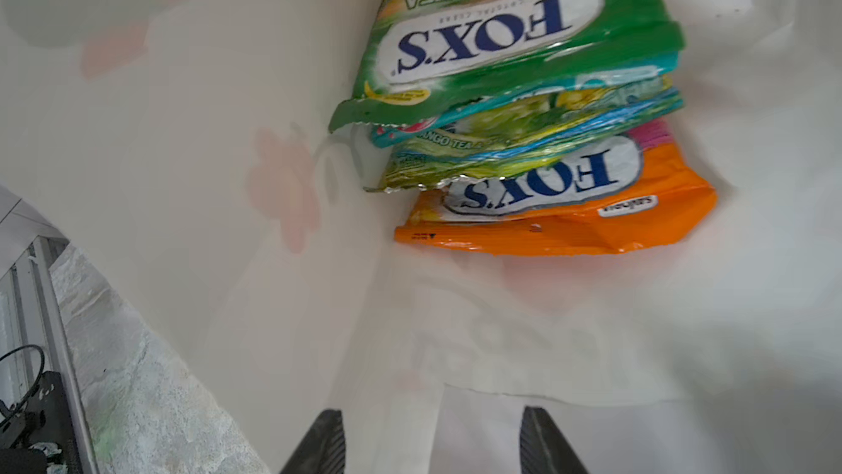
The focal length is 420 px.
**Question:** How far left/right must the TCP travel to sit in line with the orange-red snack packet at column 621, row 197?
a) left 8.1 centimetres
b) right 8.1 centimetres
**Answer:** b)

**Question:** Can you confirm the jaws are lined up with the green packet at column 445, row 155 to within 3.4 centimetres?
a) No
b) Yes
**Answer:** b)

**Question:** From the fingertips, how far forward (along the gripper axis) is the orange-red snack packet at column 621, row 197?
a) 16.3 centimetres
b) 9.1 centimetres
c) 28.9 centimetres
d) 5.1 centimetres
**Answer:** b)

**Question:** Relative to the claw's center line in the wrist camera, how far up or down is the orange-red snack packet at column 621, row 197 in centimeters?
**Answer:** Up 0.6 centimetres.

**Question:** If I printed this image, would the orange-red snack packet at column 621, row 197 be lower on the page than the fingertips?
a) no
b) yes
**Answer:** a)

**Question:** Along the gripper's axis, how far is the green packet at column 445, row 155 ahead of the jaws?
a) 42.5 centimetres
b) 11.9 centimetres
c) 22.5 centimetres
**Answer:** b)

